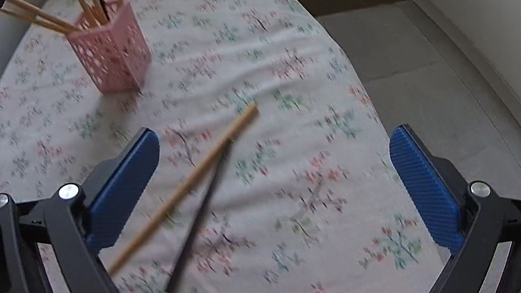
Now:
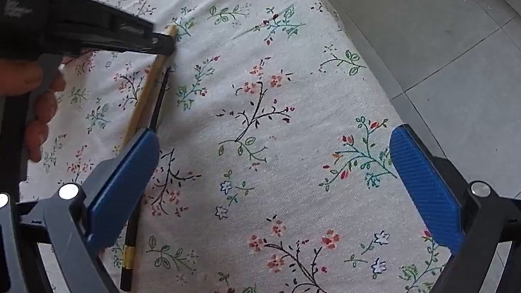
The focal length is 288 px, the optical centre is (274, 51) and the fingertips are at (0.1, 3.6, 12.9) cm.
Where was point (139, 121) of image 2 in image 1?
[194, 181]
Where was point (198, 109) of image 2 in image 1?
[258, 186]
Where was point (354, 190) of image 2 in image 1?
[385, 269]
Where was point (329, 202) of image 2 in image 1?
[364, 276]
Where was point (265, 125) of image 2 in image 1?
[320, 211]
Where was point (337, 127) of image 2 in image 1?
[379, 220]
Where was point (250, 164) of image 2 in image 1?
[302, 241]
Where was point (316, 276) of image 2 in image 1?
out of view
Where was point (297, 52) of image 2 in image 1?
[353, 154]
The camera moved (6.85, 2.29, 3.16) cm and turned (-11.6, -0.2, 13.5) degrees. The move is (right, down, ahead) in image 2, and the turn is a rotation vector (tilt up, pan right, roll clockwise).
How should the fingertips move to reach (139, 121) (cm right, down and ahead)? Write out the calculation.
In image 1: (194, 181)
Lens distortion: too large to triangulate
Estimated depth ≈ 22.6 cm
Right of the camera ≈ -11.8 cm
Down from the camera ≈ 6.2 cm
Offset = (right, down, depth) − fingertips = (-11.8, 6.2, 22.6) − (0.1, 3.6, 12.9) = (-11.9, 2.6, 9.7) cm
Is that point where the fingertips would close? no
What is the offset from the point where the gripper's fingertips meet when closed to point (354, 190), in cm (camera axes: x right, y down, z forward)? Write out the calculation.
In image 1: (385, 269)
Lens distortion: too large to triangulate
Estimated depth ≈ 15.2 cm
Right of the camera ≈ 4.7 cm
Down from the camera ≈ 8.3 cm
Offset = (right, down, depth) − fingertips = (4.7, 8.3, 15.2) − (0.1, 3.6, 12.9) = (4.6, 4.7, 2.3) cm
Is that point where the fingertips would close? no
